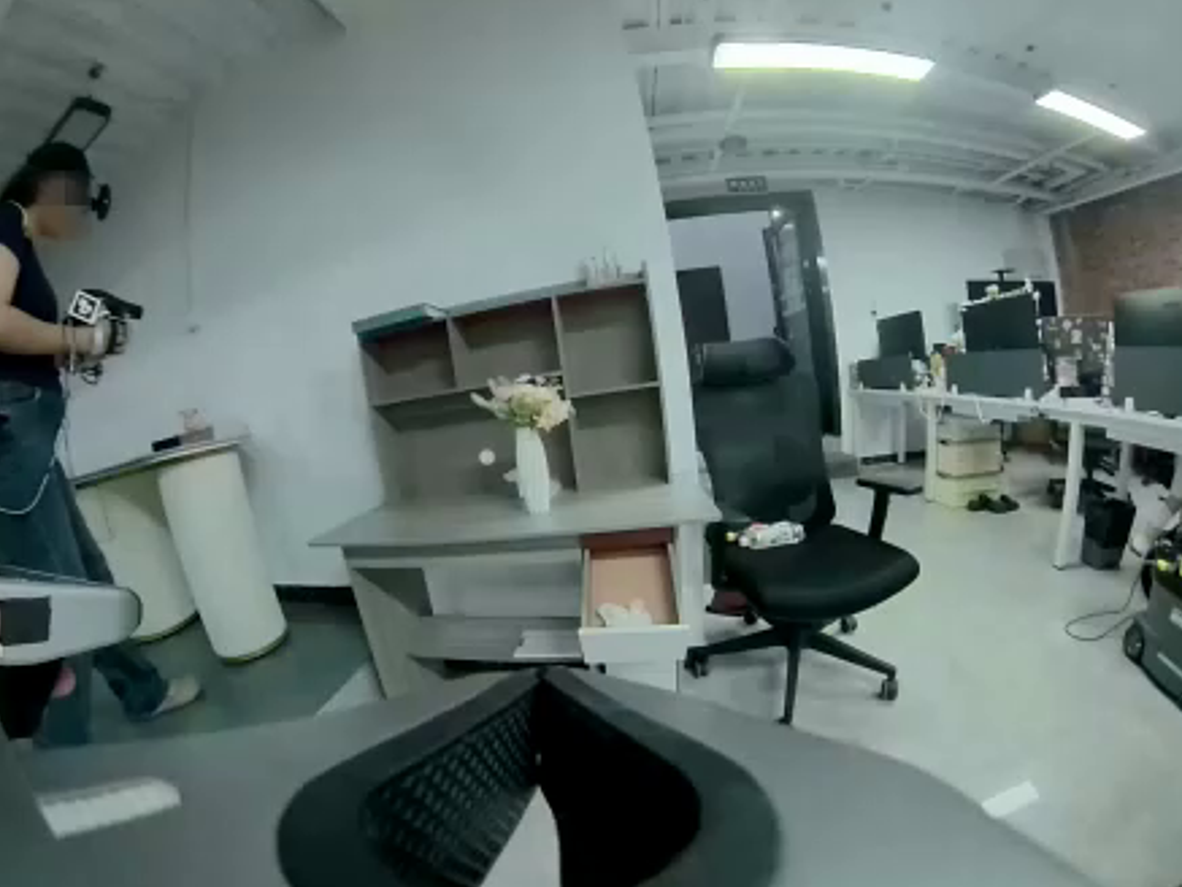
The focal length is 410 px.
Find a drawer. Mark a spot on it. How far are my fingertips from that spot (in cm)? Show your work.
Where the fingertips would meet: pixel (522, 664), depth ≈ 10.7 cm
Drawer: pixel (620, 571), depth ≈ 88.9 cm
Ahead = object depth - fingertip depth = 88.9 - 10.7 = 78.2 cm
Right of the fingertips ≈ 17.0 cm
Down from the fingertips ≈ 17.0 cm
Distance = sqrt(ahead^2 + right^2 + down^2) = sqrt(78.2^2 + 17.0^2 + 17.0^2) = 81.8 cm
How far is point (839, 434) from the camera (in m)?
3.236
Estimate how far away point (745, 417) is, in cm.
135.6
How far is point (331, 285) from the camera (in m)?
1.258
